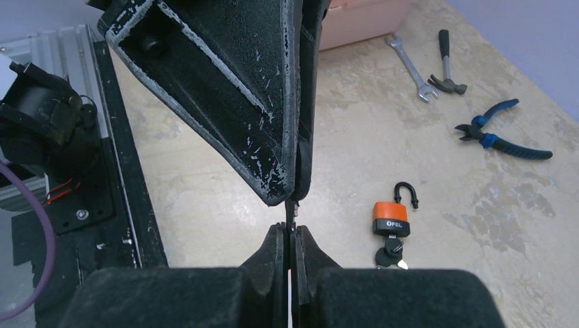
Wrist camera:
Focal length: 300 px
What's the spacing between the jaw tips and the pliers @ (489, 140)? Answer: 44.9 cm.
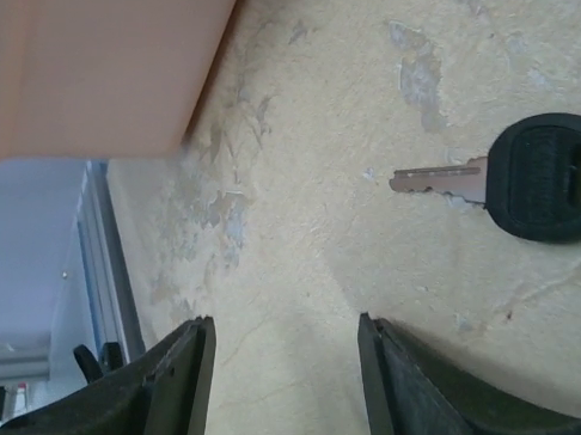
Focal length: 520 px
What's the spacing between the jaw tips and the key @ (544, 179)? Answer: 7.5 cm.
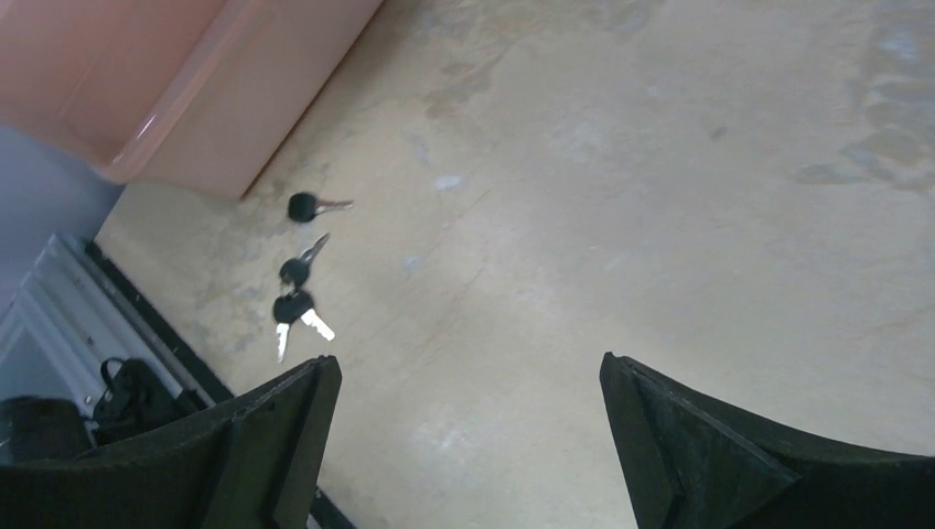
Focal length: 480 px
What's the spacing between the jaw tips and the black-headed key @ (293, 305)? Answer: 28.6 cm.
